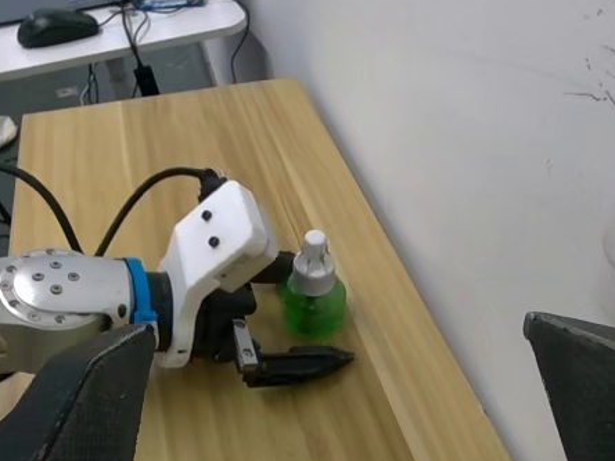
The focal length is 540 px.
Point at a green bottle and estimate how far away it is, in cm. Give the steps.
Position in the image: (315, 294)
Opposite edges: (287, 284), (342, 284)
Size in the image = 342 - 287 = 55 px
Actual size ≈ 4.0 cm
Depth = focal length * actual size / size in the image = 540 * 4.0 / 55 = 39.3 cm
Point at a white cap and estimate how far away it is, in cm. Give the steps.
Position in the image: (315, 265)
Opposite edges: (294, 263), (334, 263)
Size in the image = 334 - 294 = 40 px
Actual size ≈ 2.8 cm
Depth = focal length * actual size / size in the image = 540 * 2.8 / 40 = 37.8 cm
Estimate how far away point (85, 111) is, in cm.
60.4
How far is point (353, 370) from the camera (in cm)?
38.0
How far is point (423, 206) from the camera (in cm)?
44.5
